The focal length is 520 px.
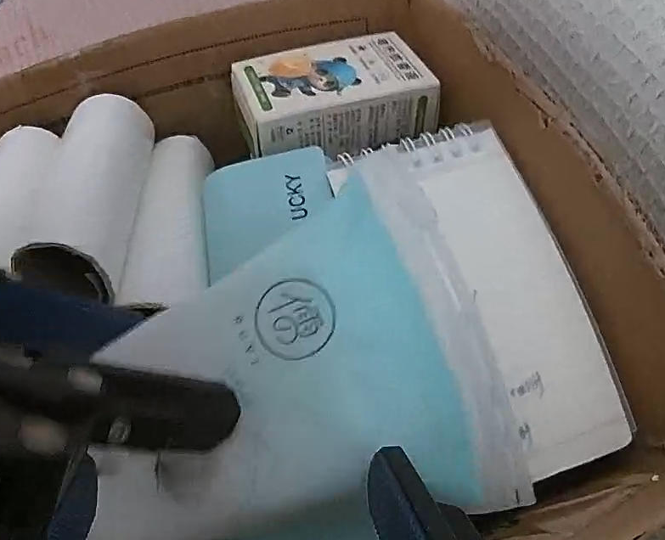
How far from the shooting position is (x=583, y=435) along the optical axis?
0.462ft

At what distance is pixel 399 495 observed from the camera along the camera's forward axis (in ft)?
0.311

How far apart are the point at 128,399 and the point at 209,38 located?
0.201 meters

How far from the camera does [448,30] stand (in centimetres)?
21.8

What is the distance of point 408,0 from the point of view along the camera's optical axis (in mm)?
244

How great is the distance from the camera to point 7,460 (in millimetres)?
58

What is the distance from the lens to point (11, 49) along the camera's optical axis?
474 millimetres

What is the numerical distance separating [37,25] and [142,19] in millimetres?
120

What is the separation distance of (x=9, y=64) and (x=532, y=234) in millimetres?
572

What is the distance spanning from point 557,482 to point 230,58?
0.232 meters

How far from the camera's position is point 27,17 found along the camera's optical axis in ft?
1.515

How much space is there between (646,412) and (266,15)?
0.232 meters

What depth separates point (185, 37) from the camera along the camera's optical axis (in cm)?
23.4

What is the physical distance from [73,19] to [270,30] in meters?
0.384

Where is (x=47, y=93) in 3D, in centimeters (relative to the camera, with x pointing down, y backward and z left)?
(-9.3, -22.6, 13.9)

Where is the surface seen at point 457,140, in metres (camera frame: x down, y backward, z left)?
(-0.051, -0.198, -0.050)

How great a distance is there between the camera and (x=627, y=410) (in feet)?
0.475

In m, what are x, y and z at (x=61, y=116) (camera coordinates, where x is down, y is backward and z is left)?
(-0.082, -0.234, 0.134)
